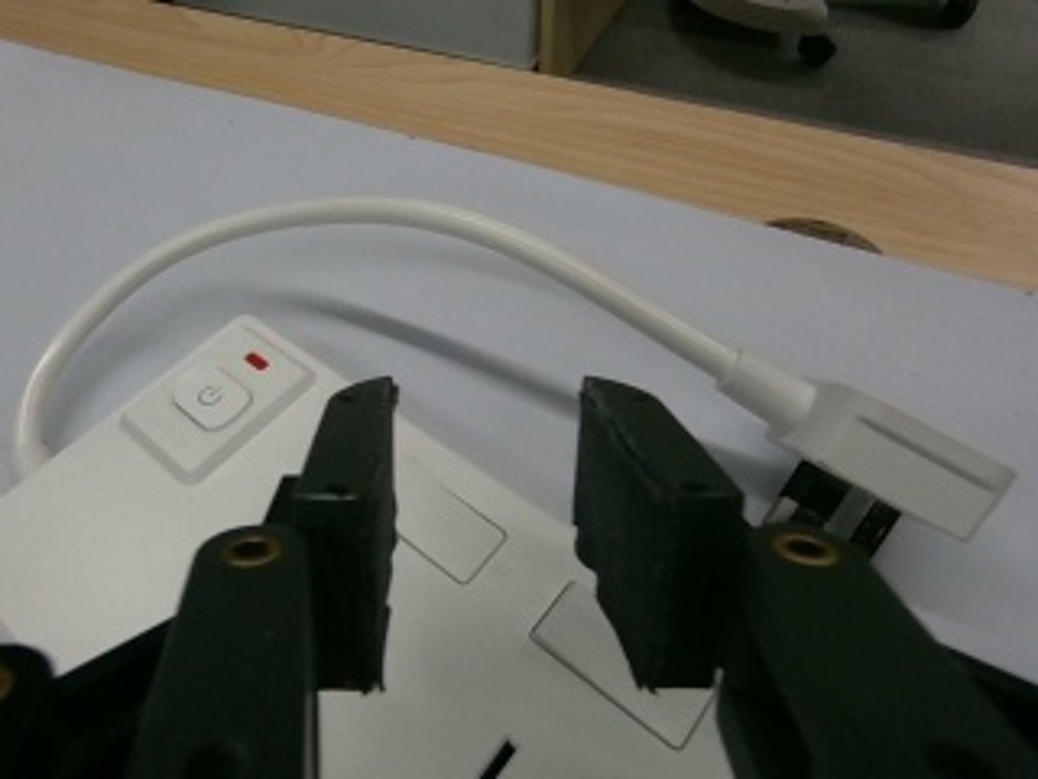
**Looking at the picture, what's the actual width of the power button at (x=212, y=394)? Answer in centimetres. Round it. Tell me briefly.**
I'd say 1 cm.

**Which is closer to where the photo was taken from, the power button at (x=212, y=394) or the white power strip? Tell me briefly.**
That's the white power strip.

